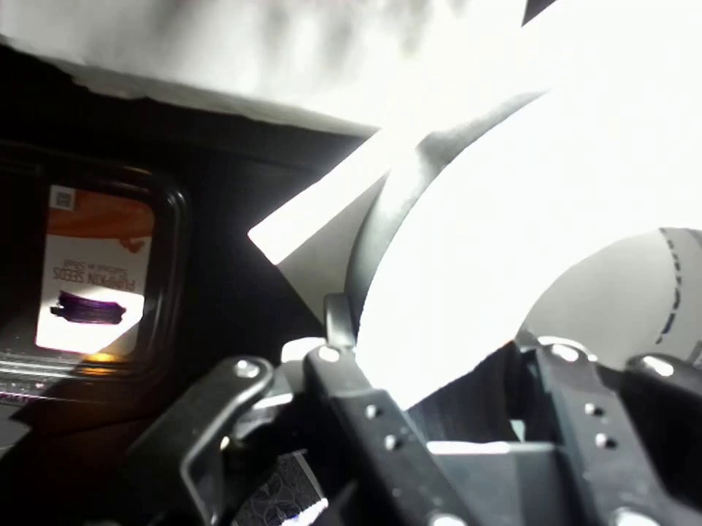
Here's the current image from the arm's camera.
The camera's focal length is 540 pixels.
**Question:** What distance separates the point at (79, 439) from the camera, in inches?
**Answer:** Around 11.9 inches.

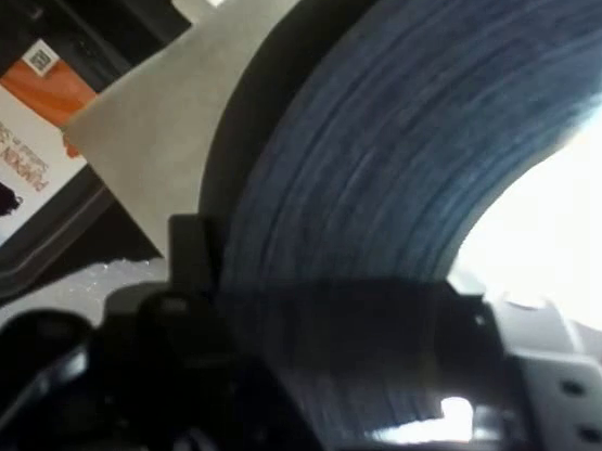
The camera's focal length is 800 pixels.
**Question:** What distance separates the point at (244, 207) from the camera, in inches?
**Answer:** Around 5.3 inches.

